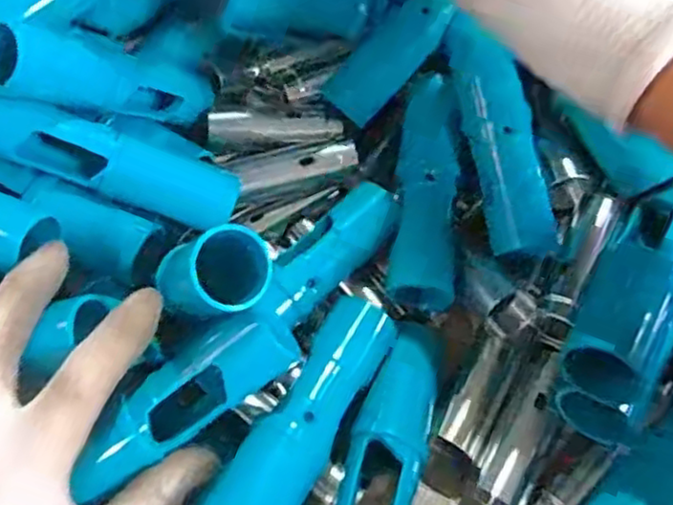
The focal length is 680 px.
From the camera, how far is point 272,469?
25.3 cm

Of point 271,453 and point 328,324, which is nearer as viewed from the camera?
point 271,453

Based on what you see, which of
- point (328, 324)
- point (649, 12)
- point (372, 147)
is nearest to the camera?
point (649, 12)

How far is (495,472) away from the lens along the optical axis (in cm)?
29.3

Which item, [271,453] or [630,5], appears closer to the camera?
[630,5]

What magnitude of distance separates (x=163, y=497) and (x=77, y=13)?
0.215 meters

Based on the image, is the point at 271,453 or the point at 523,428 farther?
the point at 523,428

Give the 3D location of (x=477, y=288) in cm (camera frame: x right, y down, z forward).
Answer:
(6.3, 1.5, 32.2)

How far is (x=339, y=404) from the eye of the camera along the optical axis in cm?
27.1

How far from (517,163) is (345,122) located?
0.087 meters

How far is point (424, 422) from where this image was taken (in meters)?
0.291

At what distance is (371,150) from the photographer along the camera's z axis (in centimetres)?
35.8

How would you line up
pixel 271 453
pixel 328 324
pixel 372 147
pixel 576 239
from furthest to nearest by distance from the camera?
pixel 372 147 > pixel 576 239 > pixel 328 324 > pixel 271 453

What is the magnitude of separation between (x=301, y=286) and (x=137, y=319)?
0.251 feet

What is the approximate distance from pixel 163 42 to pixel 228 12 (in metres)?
0.052

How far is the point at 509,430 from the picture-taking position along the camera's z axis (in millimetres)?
302

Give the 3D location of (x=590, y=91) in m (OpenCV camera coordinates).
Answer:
(0.084, -0.055, 0.232)

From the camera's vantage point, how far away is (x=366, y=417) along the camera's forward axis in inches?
11.19

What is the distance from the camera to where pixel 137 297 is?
10.02 inches

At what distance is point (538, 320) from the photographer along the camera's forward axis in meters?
0.314

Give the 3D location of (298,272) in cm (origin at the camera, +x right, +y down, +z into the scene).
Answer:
(-1.7, 0.8, 29.9)

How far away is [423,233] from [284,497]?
0.130 metres

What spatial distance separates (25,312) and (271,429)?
102 millimetres
